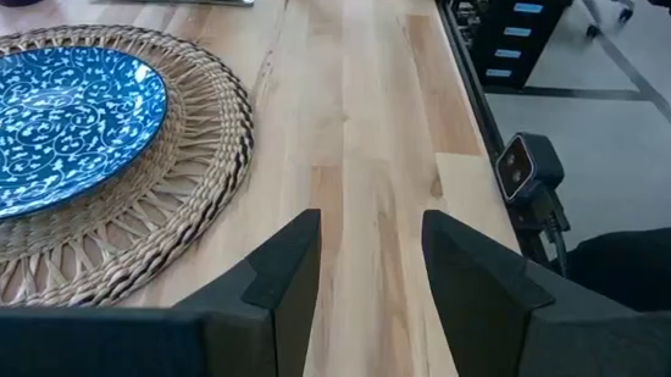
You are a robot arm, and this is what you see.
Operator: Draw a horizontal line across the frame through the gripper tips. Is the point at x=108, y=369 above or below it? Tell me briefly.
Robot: In the frame, the point at x=108, y=369 is below the gripper tips.
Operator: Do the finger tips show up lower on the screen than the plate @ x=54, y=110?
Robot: Yes.
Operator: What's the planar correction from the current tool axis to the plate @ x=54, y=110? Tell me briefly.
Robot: Shift 10.8 inches left and 1.0 inches down.
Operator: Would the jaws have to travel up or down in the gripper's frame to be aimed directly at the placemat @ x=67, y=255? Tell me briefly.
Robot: Shift down.
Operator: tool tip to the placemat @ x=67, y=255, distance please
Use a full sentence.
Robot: The distance separating the placemat @ x=67, y=255 from the fingertips is 10.6 inches.
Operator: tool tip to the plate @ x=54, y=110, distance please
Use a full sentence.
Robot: The distance separating the plate @ x=54, y=110 from the fingertips is 15.1 inches.
